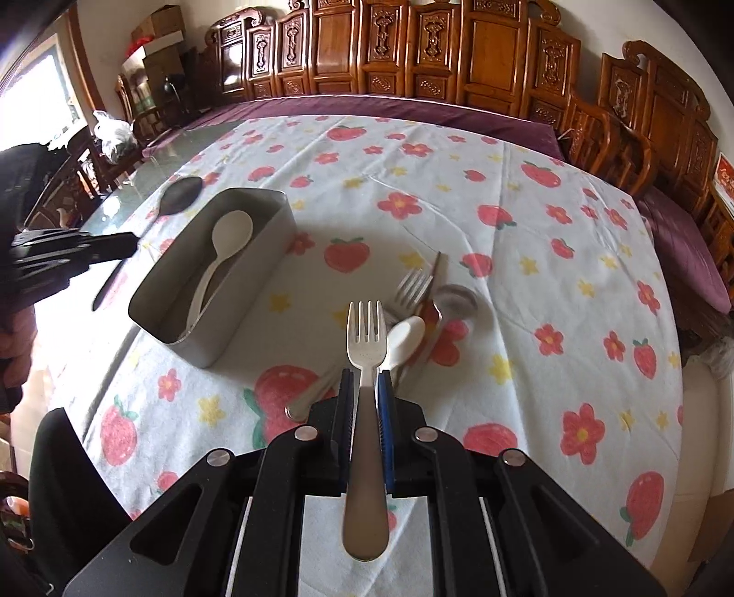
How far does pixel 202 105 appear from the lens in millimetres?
1284

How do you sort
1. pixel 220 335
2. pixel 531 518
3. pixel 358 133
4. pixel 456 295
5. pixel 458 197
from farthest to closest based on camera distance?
pixel 358 133, pixel 458 197, pixel 456 295, pixel 220 335, pixel 531 518

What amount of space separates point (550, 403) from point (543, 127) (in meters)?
1.058

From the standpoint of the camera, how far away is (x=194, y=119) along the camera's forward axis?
3.869ft

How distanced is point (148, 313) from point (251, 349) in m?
0.144

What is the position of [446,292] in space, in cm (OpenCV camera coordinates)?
(7.9, -1.7, 26.7)

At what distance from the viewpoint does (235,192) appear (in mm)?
315

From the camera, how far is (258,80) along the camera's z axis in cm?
108.9

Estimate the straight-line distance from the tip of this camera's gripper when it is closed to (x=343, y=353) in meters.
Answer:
0.116

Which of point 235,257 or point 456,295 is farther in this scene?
point 235,257

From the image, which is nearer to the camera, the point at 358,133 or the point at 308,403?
the point at 308,403

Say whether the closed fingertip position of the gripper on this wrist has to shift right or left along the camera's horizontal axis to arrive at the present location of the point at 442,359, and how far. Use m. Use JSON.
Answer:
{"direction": "right", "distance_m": 0.065}

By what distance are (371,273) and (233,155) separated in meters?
0.465

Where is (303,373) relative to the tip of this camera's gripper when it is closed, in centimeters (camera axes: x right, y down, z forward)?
(-5.5, 1.8, 10.6)

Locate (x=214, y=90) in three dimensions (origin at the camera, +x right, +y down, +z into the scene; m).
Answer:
(-0.969, -1.406, 1.196)

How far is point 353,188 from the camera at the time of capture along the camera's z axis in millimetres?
372

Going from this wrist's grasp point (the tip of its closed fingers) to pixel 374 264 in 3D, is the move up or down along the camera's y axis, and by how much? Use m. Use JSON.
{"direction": "up", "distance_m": 0.084}

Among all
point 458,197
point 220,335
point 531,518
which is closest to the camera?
point 531,518

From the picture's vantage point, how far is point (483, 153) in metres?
0.420

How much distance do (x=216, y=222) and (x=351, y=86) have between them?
1128 millimetres

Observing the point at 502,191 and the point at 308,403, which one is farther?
the point at 502,191

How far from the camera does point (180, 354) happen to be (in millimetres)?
213

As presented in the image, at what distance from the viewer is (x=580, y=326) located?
0.234 metres

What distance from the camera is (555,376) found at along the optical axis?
0.212m

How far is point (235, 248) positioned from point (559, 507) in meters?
0.356

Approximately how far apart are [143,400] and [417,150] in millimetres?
537

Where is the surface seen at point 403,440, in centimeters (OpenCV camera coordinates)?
(1.1, 3.9, 7.8)
